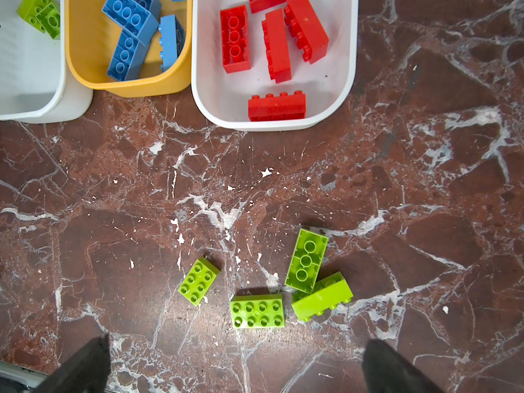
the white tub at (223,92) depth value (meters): 0.33
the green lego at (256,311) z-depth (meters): 0.31
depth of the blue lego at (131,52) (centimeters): 34
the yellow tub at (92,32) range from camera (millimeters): 349
